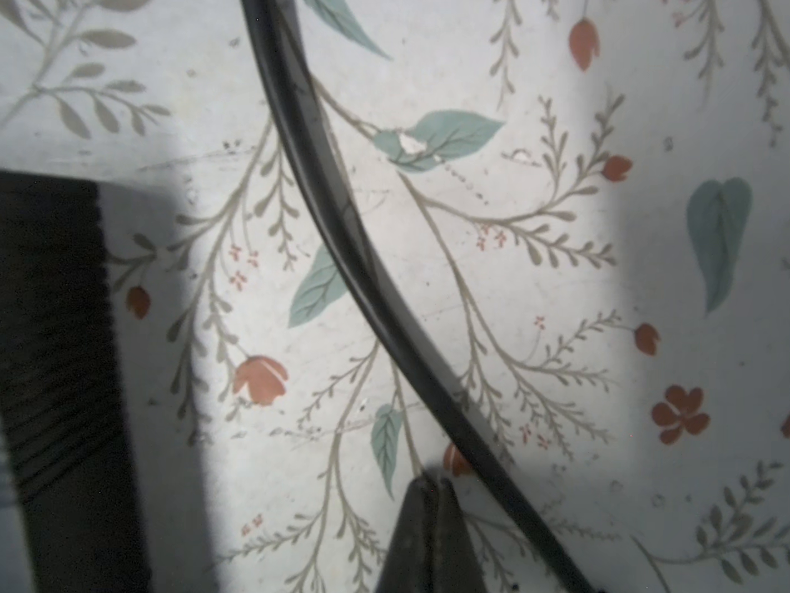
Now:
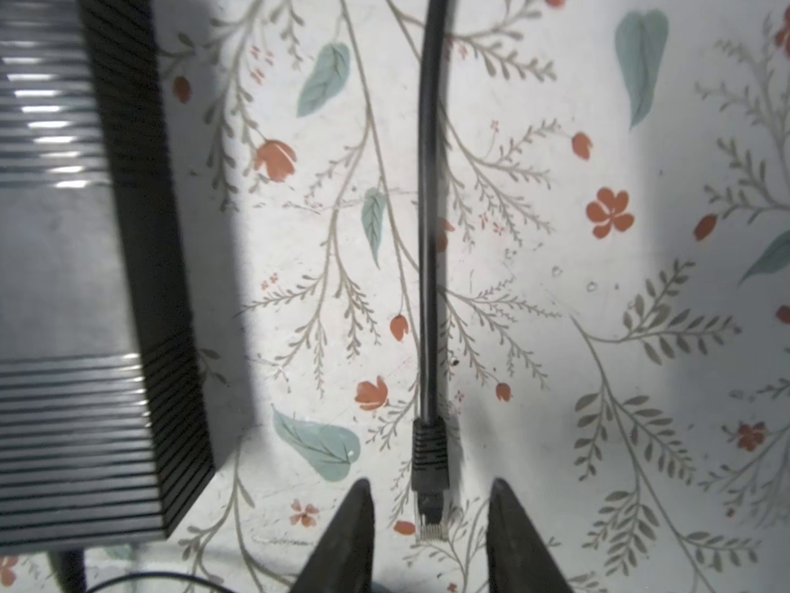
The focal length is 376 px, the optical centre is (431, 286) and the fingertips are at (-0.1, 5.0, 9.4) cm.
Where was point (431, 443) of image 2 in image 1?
out of view
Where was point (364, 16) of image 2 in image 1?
[376, 202]
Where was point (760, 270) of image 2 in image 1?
out of view
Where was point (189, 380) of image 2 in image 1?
out of view
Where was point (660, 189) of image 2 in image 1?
[741, 383]
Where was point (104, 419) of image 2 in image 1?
out of view
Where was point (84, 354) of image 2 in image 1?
out of view
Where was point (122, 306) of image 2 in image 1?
out of view
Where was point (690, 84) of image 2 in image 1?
[776, 260]
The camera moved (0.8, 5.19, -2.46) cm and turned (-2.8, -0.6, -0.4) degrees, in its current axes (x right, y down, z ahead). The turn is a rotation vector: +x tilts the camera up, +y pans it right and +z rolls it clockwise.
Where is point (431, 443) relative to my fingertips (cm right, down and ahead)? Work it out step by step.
Same point in image 1: out of view, so can't triangulate
Depth by eye ≈ 13.0 cm
Right of the camera ≈ 0.0 cm
Down from the camera ≈ 5.1 cm
From the fingertips = (right, down, depth) - fingertips = (0.0, 5.1, 13.0) - (-0.1, 5.0, 9.4) = (0.1, 0.1, 3.6) cm
Between the fingers? no
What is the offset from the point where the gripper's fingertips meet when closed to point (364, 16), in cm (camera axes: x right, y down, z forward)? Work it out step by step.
Same point in image 1: (376, 202)
Lens distortion: small
Corrected for the turn = (376, 202) rotated by (2.8, 0.6, 0.4) degrees = (380, 182)
Disparity in y = 182 - 16 = 166 px
Pixels from centre = 182 - 286 = -104 px
Depth = (focal length * move down - pixels from centre * move ahead) / disparity = (376 * 5.19 - (-104) * (-2.46)) / 166 = (1951.44 - 255.84) / 166 = 1695.6 / 166 = 10.2 cm
Right of the camera ≈ -1.8 cm
Down from the camera ≈ -6.9 cm
From the fingertips = (right, down, depth) - fingertips = (-1.8, -6.9, 10.2) - (-0.1, 5.0, 9.4) = (-1.7, -11.9, 0.8) cm
Between the fingers? no
